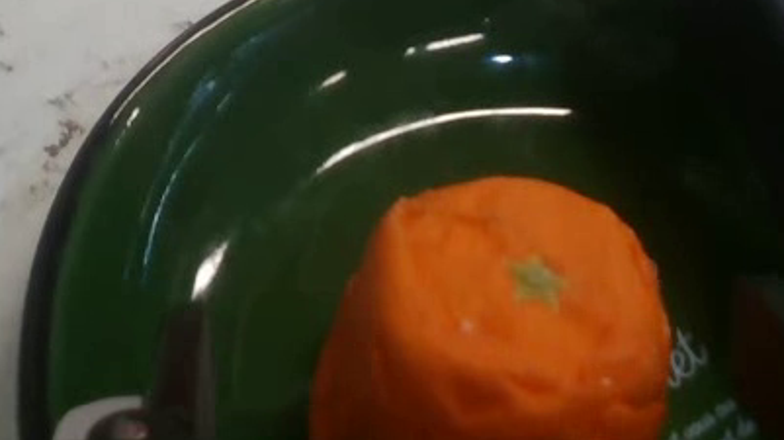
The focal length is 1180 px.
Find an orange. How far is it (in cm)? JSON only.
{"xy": [491, 345], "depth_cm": 17.7}
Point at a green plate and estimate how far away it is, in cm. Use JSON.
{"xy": [110, 241], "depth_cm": 21.7}
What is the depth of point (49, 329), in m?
0.197
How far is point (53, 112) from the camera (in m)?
0.276
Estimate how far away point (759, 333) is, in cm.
16.4
